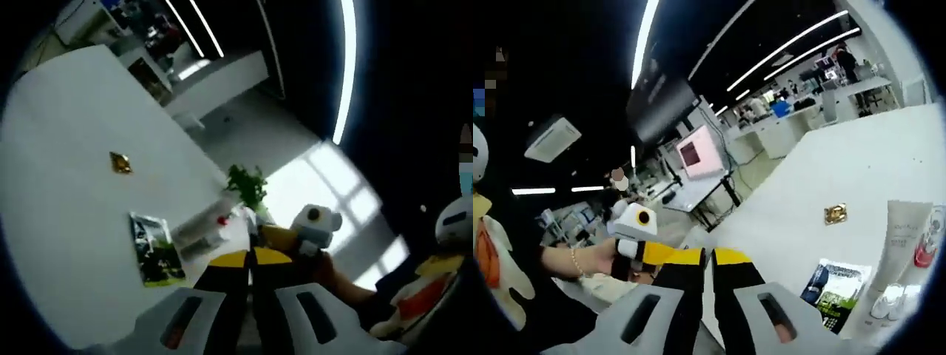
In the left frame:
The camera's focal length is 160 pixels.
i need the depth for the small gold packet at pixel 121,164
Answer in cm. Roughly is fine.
I'd estimate 31 cm.
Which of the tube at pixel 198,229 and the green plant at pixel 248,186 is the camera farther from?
The green plant.
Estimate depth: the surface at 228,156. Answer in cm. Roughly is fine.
Estimated at 317 cm.
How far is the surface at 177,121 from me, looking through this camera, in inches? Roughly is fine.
48 in, roughly.
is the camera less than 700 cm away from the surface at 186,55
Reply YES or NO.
YES
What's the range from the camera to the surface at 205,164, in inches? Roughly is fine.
Roughly 50 in from the viewpoint.
